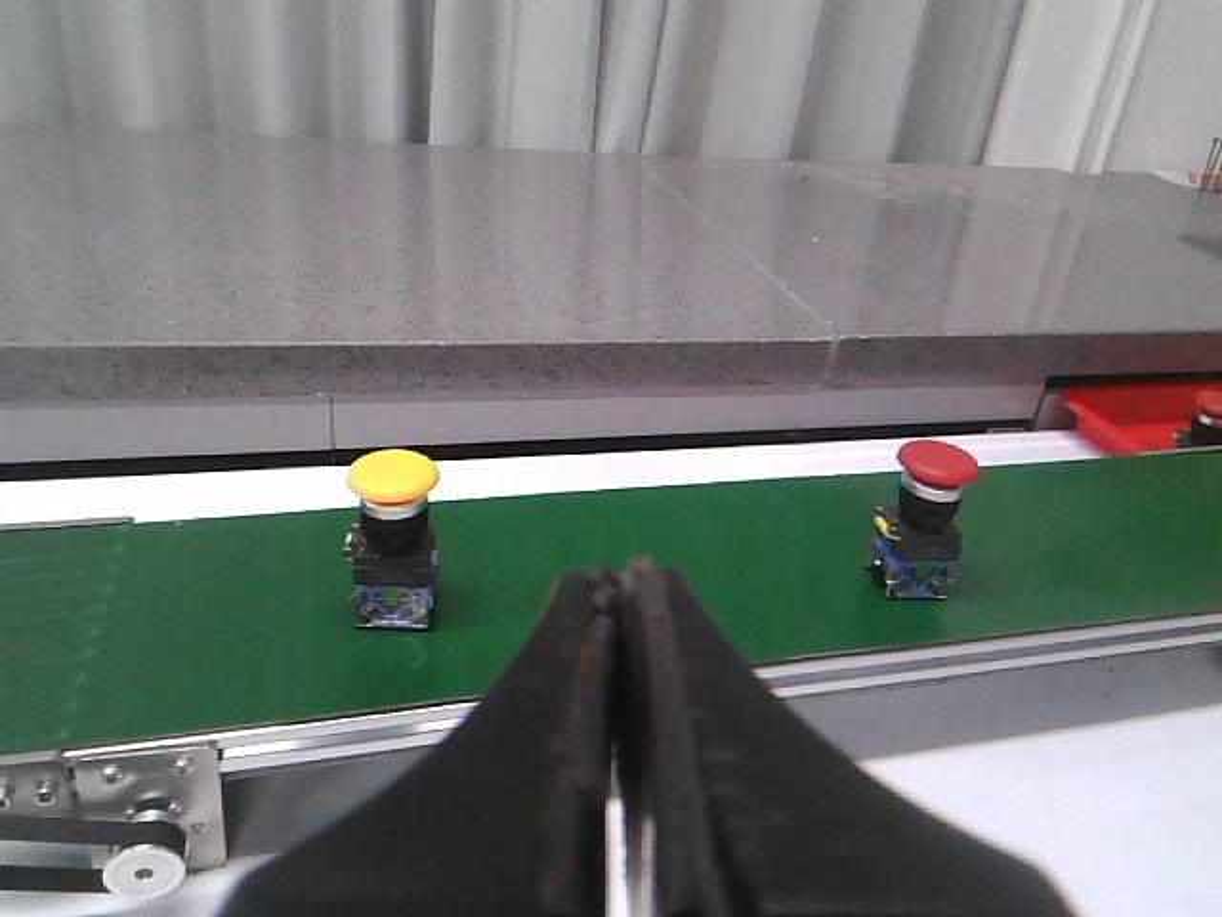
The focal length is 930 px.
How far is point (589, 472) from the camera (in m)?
0.687
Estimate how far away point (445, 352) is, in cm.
64.9
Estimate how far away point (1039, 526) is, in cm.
53.9
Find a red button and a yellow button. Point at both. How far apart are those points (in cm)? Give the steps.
Red button: at (936, 463), depth ≈ 45.2 cm
Yellow button: at (388, 476), depth ≈ 40.5 cm
Offset across the image ≈ 25.3 cm
Depth offset = 45.2 − 40.5 = 4.7 cm
Distance = √(offset across the image² + depth offset²) = √(25.3² + 4.7²) = 25.7 cm
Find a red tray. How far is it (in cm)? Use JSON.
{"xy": [1131, 419], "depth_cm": 82.8}
